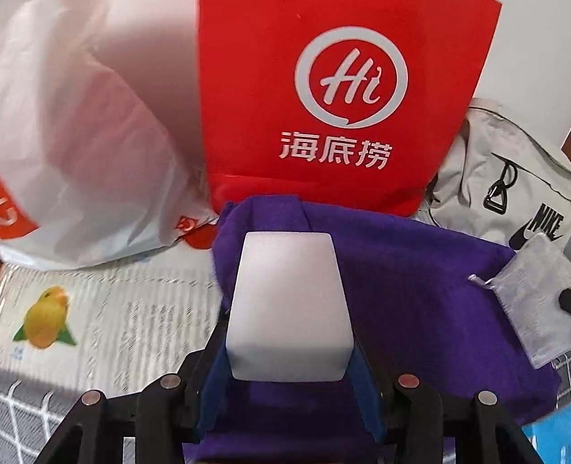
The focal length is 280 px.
The surface at (108, 301) and the surface at (261, 109) are 20.5 centimeters apart.
The surface at (316, 107) and the surface at (340, 321) are 16.1 centimeters apart.
The surface at (79, 205) and the surface at (72, 242) are 4.2 centimeters apart.
The camera is separated from the surface at (261, 109) by 19.8 centimeters.
